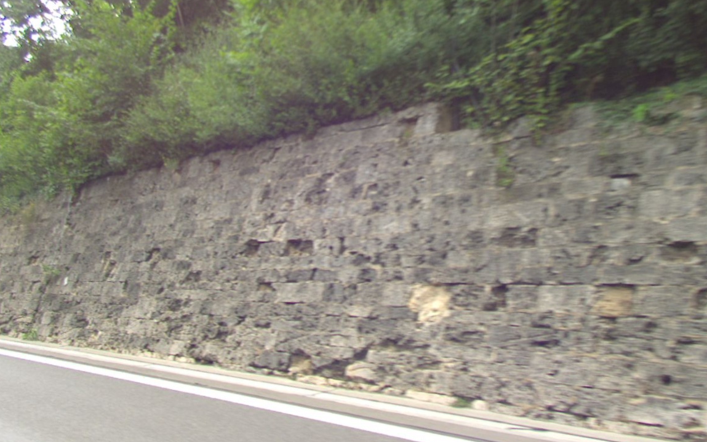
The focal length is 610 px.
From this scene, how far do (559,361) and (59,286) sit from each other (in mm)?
12320

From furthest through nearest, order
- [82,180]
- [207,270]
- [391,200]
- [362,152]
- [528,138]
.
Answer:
[82,180] → [207,270] → [362,152] → [391,200] → [528,138]

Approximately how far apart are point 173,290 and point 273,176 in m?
2.88

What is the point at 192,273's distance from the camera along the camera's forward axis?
36.7ft

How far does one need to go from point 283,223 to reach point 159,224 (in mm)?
3927

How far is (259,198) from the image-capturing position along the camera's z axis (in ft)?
35.3

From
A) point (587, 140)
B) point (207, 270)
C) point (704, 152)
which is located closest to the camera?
point (704, 152)

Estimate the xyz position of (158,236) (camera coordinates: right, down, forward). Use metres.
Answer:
(-3.96, 0.31, 12.49)

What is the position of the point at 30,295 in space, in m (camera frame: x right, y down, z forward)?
(-8.21, 1.86, 15.50)

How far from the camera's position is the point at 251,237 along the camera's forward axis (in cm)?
1049

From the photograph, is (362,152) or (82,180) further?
(82,180)

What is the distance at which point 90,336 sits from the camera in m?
12.7

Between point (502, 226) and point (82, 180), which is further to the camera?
point (82, 180)

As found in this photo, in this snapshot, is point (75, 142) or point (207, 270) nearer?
point (207, 270)

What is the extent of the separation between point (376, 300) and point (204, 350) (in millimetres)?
3492

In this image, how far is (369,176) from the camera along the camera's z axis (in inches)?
361

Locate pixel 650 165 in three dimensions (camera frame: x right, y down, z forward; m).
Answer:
(3.12, -0.56, 6.51)

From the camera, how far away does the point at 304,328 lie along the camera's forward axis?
8.74m

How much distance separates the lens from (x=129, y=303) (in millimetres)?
12147

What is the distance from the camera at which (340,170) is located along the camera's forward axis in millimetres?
9643

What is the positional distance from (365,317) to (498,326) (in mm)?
1944

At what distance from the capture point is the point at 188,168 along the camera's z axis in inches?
507

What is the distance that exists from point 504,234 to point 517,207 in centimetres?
34
